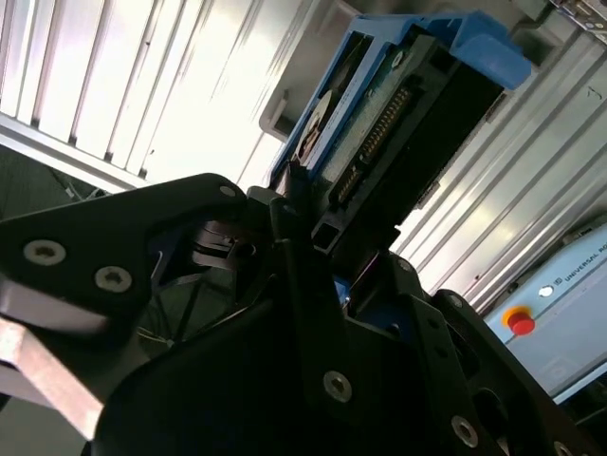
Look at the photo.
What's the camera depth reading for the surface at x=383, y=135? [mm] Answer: 109 mm
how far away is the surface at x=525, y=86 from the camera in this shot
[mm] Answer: 383 mm
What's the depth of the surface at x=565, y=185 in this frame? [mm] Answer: 437 mm
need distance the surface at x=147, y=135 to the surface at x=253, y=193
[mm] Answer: 334 mm
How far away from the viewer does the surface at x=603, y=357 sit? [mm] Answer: 534 mm
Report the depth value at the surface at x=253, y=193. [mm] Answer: 125 mm
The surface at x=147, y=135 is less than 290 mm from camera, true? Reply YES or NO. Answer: NO
